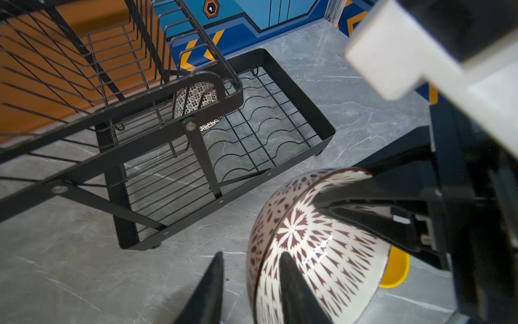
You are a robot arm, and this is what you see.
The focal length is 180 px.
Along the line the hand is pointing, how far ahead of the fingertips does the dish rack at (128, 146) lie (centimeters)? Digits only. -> 5.8
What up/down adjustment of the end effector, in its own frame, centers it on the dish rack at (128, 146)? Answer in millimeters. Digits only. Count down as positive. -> -36
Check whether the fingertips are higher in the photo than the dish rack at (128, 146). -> no
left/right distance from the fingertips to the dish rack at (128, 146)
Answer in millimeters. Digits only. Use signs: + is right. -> -90
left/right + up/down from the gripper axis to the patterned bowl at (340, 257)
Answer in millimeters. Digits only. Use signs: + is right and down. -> [+75, +52]
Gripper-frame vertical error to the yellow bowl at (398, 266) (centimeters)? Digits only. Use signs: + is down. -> +15.9
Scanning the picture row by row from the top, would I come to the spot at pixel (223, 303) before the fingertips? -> no
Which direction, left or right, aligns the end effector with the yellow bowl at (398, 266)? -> right
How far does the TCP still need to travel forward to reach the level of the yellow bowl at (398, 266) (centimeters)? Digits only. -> 10.5
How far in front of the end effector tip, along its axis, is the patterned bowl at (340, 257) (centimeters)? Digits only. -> 4.1
